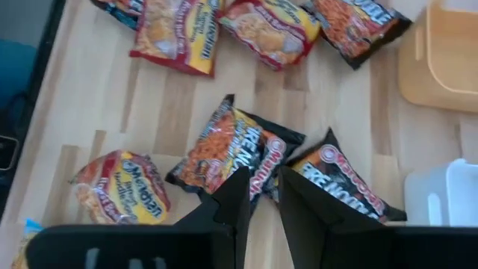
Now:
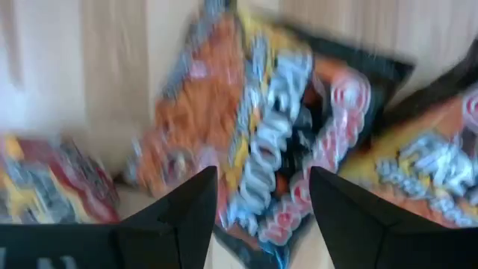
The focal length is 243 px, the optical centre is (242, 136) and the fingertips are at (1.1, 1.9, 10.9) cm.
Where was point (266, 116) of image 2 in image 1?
[241, 149]
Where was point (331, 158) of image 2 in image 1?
[267, 168]
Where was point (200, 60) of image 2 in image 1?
[217, 125]
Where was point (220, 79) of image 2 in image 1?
[224, 133]
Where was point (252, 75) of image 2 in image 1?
[236, 132]
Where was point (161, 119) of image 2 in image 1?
[198, 147]
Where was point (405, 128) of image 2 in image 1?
[299, 160]
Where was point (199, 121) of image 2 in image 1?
[213, 149]
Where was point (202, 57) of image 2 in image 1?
[217, 124]
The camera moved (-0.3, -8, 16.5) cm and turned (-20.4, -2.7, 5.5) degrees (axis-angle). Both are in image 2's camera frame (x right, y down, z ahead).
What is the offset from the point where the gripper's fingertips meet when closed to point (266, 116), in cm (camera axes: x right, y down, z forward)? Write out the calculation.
Same point in image 1: (241, 149)
Lens distortion: small
Corrected for the turn = (241, 149) rotated by (20.4, 2.7, -5.5) degrees = (250, 60)
Disparity in y = 60 - 116 = -56 px
Pixels from centre = 60 - 136 = -76 px
Depth = (focal length * move down - pixels from centre * move ahead) / disparity = (243 * (-8) - (-76) * 16.5) / (-56) = (-1944 - (-1254)) / (-56) = -690 / (-56) = 12.3 cm
Right of the camera = (x - centre x) * depth / focal length = (266 - 242) * 12.3 / 243 = 1.2 cm
Down from the camera = (y - centre y) * depth / focal length = (116 - 136) * 12.3 / 243 = -1.0 cm
Offset = (right, down, depth) - fingertips = (1.2, -1.0, 12.3) - (1.1, 1.9, 10.9) = (0.1, -2.9, 1.4) cm
Is that point where the fingertips would close? no
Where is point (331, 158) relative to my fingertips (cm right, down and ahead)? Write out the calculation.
Same point in image 1: (267, 168)
Lens distortion: small
Corrected for the turn = (267, 168) rotated by (20.4, 2.7, -5.5) degrees = (278, 77)
Disparity in y = 77 - 158 = -81 px
Pixels from centre = 77 - 136 = -59 px
Depth = (focal length * move down - pixels from centre * move ahead) / disparity = (243 * (-8) - (-59) * 16.5) / (-81) = (-1944 - (-973.5)) / (-81) = -970.5 / (-81) = 12.0 cm
Right of the camera = (x - centre x) * depth / focal length = (331 - 242) * 12.0 / 243 = 4.4 cm
Down from the camera = (y - centre y) * depth / focal length = (158 - 136) * 12.0 / 243 = 1.1 cm
Offset = (right, down, depth) - fingertips = (4.4, 1.1, 12.0) - (1.1, 1.9, 10.9) = (3.3, -0.8, 1.1) cm
Is that point where the fingertips would close? maybe
